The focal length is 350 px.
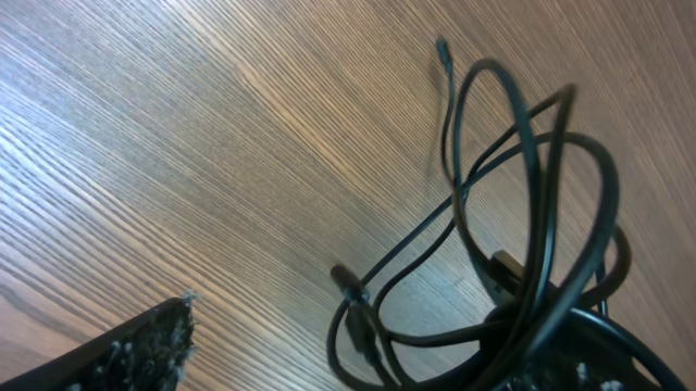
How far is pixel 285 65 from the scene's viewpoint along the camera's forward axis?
0.245 metres

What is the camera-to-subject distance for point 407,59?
0.260 m

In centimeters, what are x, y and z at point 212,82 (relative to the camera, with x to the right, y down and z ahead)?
(-9.3, -7.8, 24.0)

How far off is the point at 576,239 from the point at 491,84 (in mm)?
188

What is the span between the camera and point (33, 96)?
22.3 centimetres

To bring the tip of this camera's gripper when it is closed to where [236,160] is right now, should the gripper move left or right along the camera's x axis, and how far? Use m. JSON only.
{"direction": "left", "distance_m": 0.082}

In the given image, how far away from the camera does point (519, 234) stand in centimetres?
33.3

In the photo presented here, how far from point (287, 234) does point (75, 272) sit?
0.530 ft

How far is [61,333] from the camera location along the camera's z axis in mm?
279

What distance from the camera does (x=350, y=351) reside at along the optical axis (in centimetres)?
34.0

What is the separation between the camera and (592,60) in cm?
28.8

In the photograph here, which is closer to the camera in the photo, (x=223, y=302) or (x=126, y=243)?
(x=126, y=243)

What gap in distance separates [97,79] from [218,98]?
7.5cm

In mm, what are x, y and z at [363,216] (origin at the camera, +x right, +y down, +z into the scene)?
(13, 17, 295)

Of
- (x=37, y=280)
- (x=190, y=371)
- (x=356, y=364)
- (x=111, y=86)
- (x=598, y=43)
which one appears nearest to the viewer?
(x=111, y=86)

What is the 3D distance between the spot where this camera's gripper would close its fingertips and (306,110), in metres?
0.192

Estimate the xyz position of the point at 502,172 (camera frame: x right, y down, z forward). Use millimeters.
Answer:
(135, -21, 307)

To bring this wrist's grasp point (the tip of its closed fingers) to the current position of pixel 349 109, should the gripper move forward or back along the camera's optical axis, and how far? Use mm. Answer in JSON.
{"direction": "forward", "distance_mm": 168}

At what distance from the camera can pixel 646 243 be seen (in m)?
0.369

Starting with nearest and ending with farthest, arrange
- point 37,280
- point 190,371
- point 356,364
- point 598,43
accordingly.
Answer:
point 37,280 < point 598,43 < point 190,371 < point 356,364

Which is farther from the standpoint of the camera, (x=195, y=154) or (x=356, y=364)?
(x=356, y=364)

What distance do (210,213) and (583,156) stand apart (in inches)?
12.87

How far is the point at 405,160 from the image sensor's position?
28.6 centimetres

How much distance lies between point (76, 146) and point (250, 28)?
0.467 ft

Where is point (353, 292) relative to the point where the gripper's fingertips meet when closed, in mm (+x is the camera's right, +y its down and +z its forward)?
(6, 52, 219)

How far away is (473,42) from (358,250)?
0.188 meters
